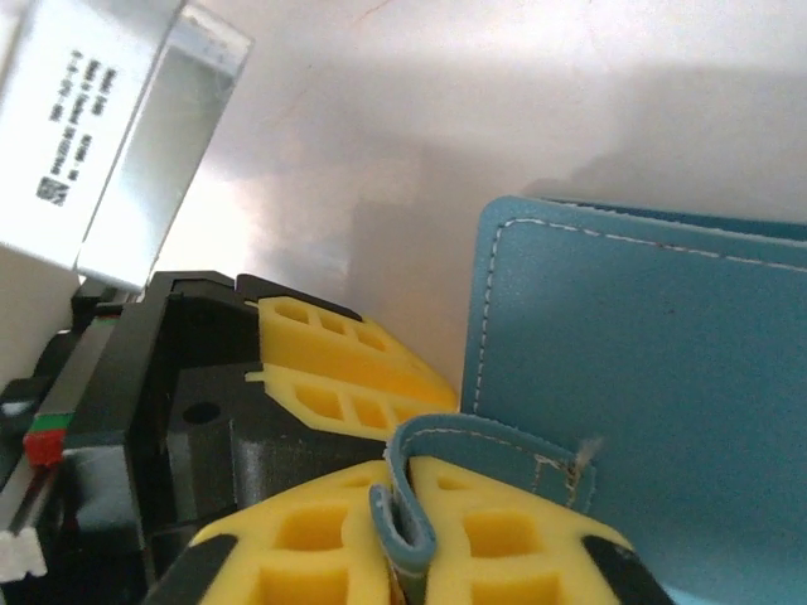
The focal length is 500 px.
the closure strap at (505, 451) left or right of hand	Right
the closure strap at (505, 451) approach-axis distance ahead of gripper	1 cm
